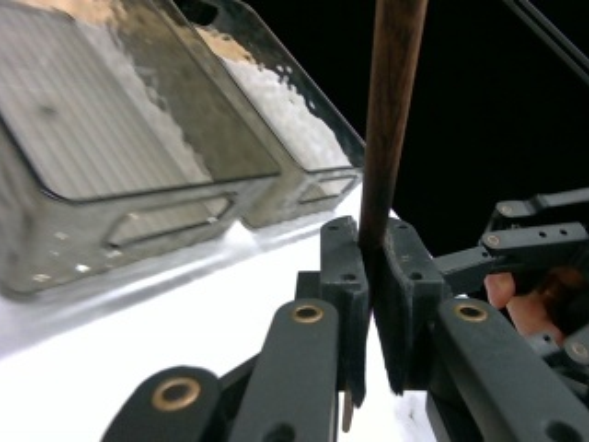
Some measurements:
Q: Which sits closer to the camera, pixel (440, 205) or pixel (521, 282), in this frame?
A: Pixel (521, 282).
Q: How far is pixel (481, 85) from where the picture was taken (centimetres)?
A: 101.5 centimetres.
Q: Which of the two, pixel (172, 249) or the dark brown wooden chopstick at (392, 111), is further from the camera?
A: Pixel (172, 249).
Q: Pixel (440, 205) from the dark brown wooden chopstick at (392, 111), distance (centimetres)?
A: 114.6 centimetres.
